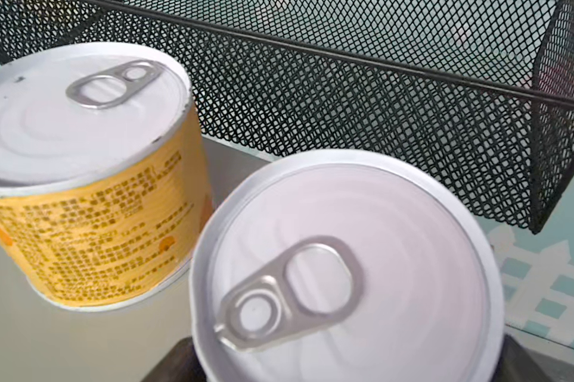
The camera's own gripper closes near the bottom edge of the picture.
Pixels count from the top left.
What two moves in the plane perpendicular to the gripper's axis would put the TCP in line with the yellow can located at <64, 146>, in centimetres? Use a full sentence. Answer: It's 8.5 centimetres to the left and 3.0 centimetres up in the gripper's frame.
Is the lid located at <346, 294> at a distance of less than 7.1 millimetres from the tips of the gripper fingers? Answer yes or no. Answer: No
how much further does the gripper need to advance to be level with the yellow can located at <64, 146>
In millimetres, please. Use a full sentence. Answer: To be level with the yellow can located at <64, 146>, the gripper must still advance 47 millimetres.
